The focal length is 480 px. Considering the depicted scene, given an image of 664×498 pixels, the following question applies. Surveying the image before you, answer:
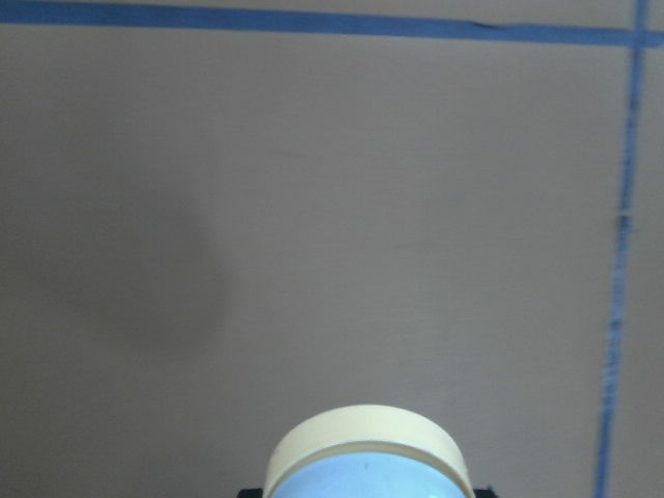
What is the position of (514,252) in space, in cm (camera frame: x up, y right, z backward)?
(0.0, 10.6, -28.1)

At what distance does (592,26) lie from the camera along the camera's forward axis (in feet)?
0.899

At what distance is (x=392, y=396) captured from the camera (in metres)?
0.275

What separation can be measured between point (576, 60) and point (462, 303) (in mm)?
153

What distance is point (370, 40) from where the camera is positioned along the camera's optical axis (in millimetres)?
245

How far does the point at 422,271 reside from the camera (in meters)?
0.269

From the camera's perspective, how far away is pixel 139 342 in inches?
9.33

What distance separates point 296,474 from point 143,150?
168 millimetres

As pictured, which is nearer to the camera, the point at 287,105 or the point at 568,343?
the point at 287,105

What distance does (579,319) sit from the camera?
29.9 cm

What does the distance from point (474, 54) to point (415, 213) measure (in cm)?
9.1

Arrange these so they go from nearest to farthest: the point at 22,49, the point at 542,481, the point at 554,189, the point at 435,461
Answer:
the point at 435,461
the point at 22,49
the point at 554,189
the point at 542,481

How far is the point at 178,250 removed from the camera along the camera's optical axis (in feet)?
0.773

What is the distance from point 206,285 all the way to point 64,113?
3.97 inches

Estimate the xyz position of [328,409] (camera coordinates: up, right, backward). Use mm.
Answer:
(-87, -2, -266)

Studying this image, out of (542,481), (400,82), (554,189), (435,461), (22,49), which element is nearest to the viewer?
(435,461)

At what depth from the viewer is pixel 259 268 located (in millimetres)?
247

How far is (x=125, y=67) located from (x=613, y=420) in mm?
355

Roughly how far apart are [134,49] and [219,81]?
39mm

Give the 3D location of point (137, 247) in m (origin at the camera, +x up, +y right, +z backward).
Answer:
(0.002, -0.093, -0.231)

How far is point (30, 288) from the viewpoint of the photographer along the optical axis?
222 mm

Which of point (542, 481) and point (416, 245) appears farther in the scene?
point (542, 481)
